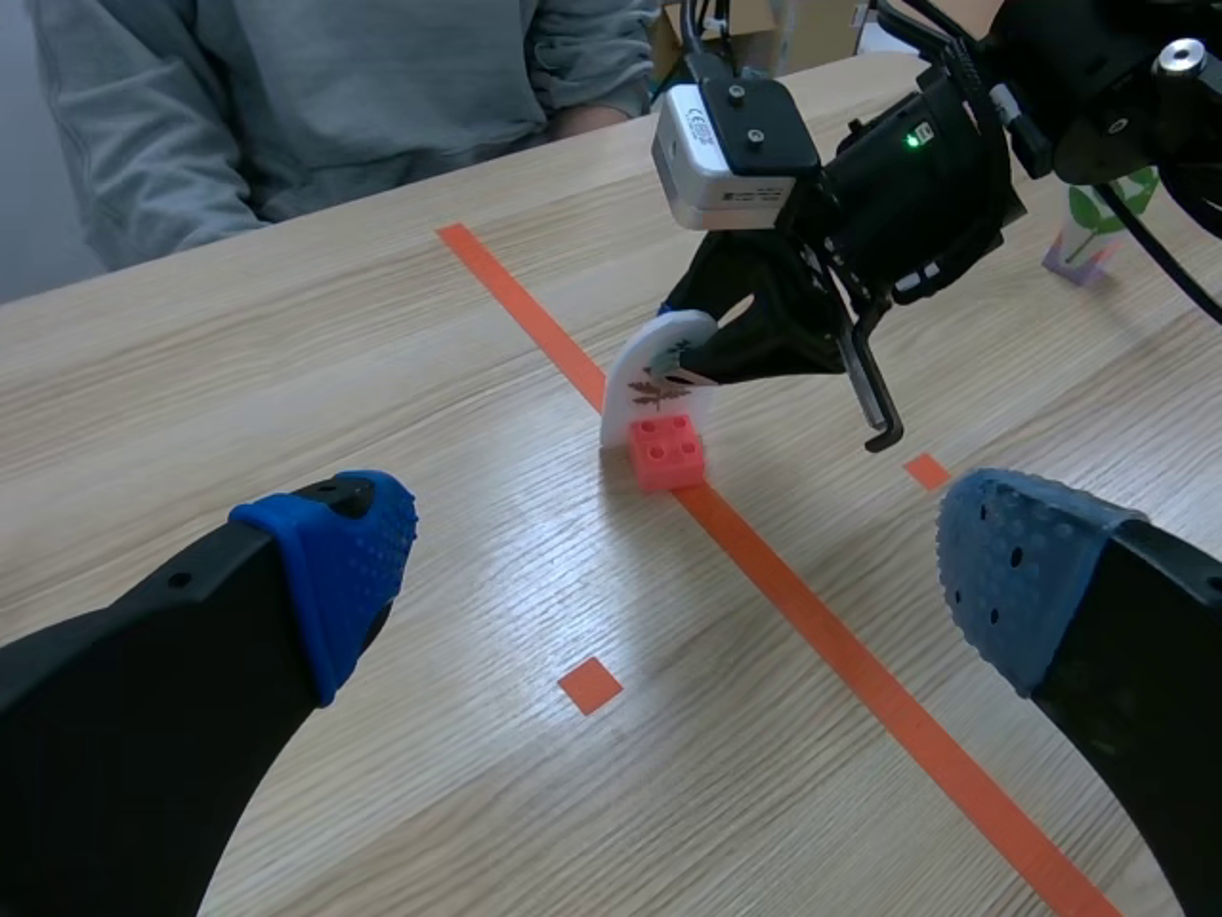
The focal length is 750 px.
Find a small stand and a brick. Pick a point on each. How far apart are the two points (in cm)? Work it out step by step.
Small stand: pixel (1093, 218), depth: about 48.2 cm
Brick: pixel (667, 453), depth: about 37.7 cm
Gap in the image plane: about 32.4 cm
Depth gap = 48.2 - 37.7 = 10.5 cm
Distance = sqrt(gap in the image plane^2 + depth gap^2) = sqrt(32.4^2 + 10.5^2) = 34.1 cm
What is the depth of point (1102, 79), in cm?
21.8
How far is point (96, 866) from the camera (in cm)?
6.6
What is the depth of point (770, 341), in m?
0.29
